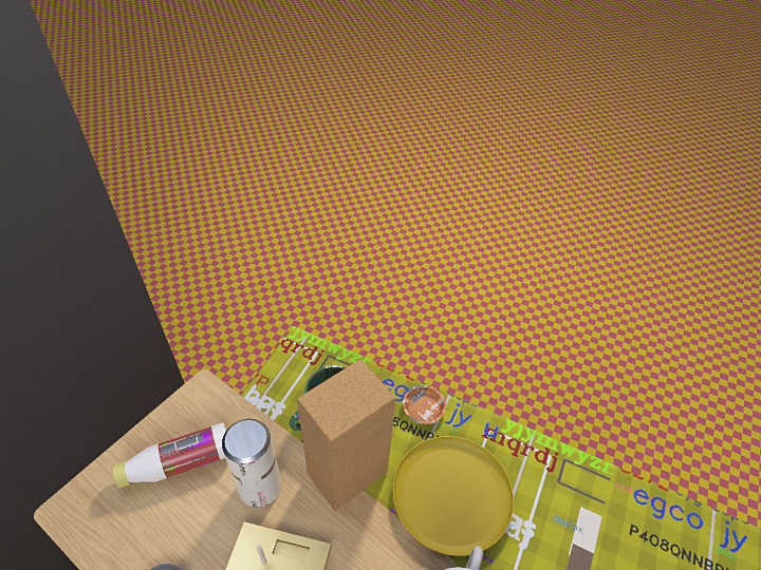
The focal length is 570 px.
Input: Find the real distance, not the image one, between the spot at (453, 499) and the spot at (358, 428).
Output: roughly 21.3 cm
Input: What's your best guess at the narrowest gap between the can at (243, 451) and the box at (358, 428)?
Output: roughly 3.4 cm
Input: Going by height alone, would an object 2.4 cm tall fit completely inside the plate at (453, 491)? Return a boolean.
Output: false
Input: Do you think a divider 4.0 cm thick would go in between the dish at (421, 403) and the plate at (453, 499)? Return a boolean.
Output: false
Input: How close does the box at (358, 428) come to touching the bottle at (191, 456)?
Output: roughly 9.8 cm
